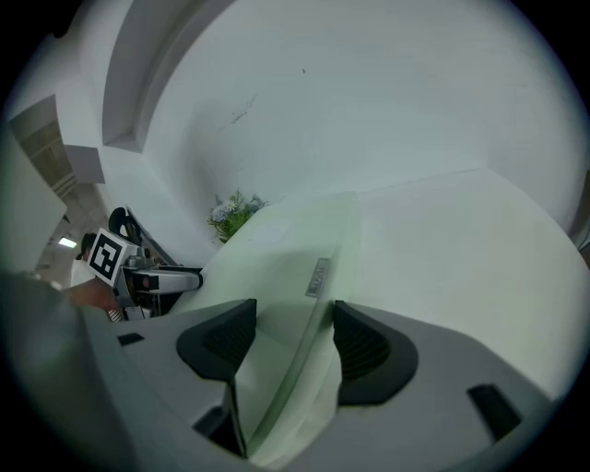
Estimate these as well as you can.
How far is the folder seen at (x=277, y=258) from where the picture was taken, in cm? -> 12.8 cm
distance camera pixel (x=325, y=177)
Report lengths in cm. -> 30.0 cm
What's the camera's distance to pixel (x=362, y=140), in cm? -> 22.7 cm
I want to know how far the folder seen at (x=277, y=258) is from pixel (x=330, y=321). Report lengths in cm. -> 7.0 cm
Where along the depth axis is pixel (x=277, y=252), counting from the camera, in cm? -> 13.3 cm
